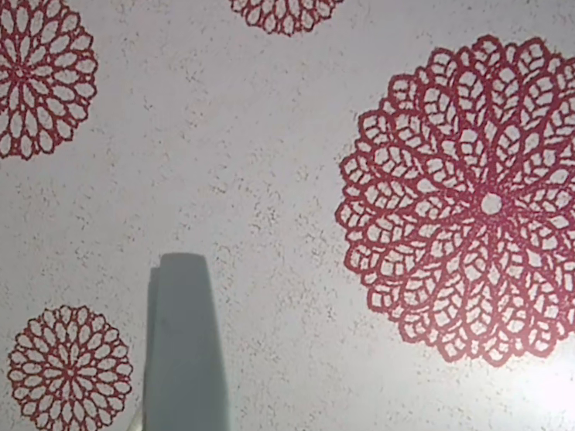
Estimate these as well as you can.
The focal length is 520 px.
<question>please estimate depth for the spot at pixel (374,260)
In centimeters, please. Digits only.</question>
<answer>70</answer>
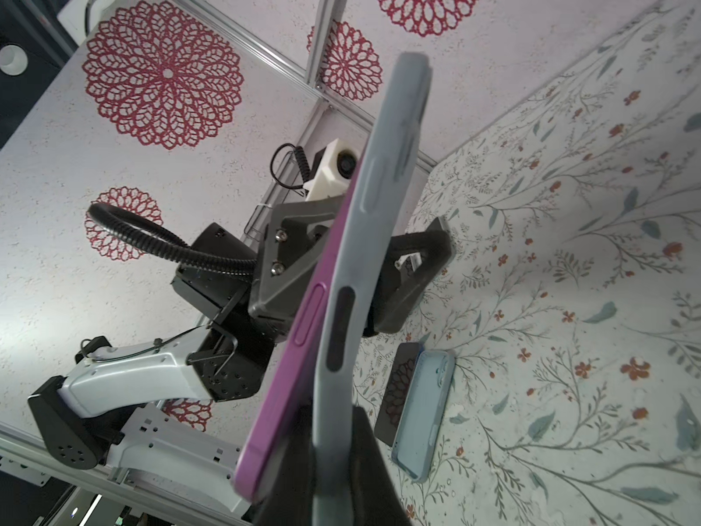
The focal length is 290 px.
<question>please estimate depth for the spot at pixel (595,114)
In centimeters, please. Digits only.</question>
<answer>39</answer>
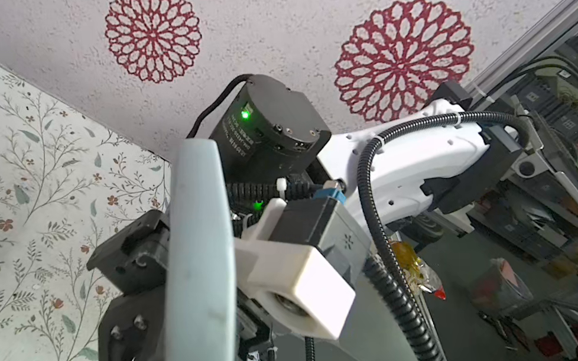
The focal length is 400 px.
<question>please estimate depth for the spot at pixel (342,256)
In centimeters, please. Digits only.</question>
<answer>17</answer>
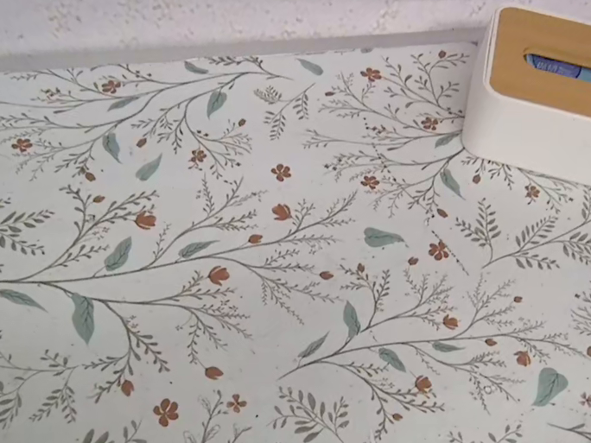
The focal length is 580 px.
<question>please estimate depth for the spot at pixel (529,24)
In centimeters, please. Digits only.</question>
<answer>54</answer>
